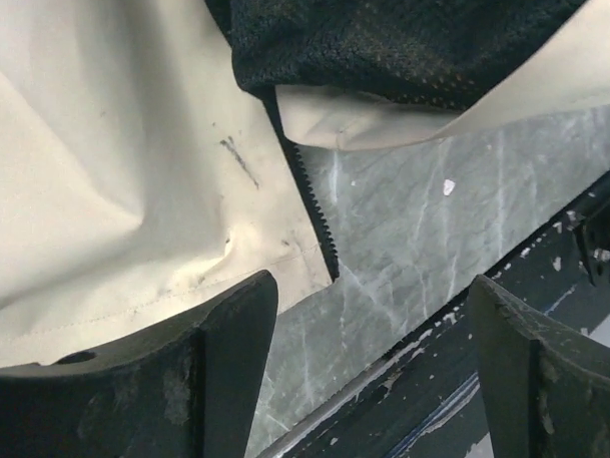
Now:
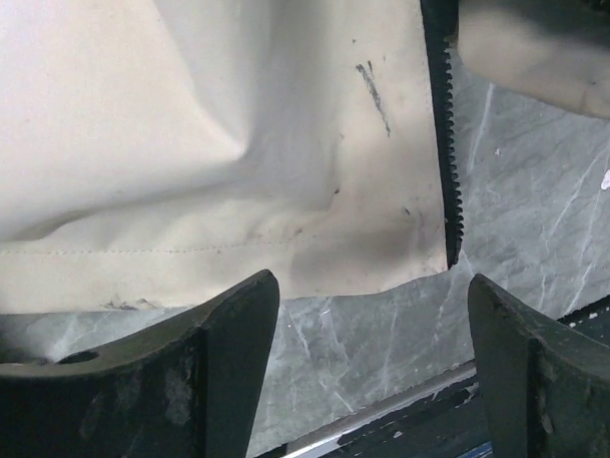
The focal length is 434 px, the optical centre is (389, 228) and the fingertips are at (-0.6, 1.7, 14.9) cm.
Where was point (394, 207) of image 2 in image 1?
[276, 243]
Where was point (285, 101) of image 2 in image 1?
[167, 177]
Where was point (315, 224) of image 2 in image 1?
[215, 270]
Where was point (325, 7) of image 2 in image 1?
[184, 104]
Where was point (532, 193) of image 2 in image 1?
[391, 210]
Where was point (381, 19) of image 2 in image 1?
[230, 105]
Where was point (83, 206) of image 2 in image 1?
[8, 292]
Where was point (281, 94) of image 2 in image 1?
[163, 172]
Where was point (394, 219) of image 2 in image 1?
[278, 252]
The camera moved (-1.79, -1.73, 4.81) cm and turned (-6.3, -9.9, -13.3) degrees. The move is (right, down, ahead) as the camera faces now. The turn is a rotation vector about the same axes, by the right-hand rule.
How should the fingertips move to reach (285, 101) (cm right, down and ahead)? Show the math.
Match in image 1: (167, 177)
Lens distortion: small, but the shift is too small to rely on once the turn is undone
Estimated depth ~ 13.3 cm
Right of the camera = (x - centre x) * depth / focal length = (285 - 389) * 13.3 / 434 = -3.2 cm
Down from the camera = (y - centre y) * depth / focal length = (101 - 228) * 13.3 / 434 = -3.9 cm
From the fingertips = (right, down, depth) - fingertips = (-3.2, -3.9, 13.3) - (-0.6, 1.7, 14.9) = (-2.6, -5.6, -1.6) cm
Is that point where the fingertips would close? no
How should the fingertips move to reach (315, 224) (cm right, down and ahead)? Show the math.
Match in image 1: (215, 270)
Lens distortion: small
Corrected for the turn = (215, 270) rotated by (6.3, 9.9, 13.3) degrees = (297, 191)
Parallax in y = 191 - 224 = -33 px
Pixels from centre = 191 - 228 = -37 px
Depth = (focal length * move down - pixels from centre * move ahead) / parallax = (434 * (-1.73) - (-37) * 4.81) / (-33) = (-750.82 - (-177.97)) / (-33) = -572.85 / (-33) = 17.4 cm
Right of the camera = (x - centre x) * depth / focal length = (315 - 389) * 17.4 / 434 = -3.0 cm
Down from the camera = (y - centre y) * depth / focal length = (224 - 228) * 17.4 / 434 = -0.2 cm
From the fingertips = (right, down, depth) - fingertips = (-3.0, -0.2, 17.4) - (-0.6, 1.7, 14.9) = (-2.4, -1.9, 2.5) cm
Is that point where the fingertips would close? no
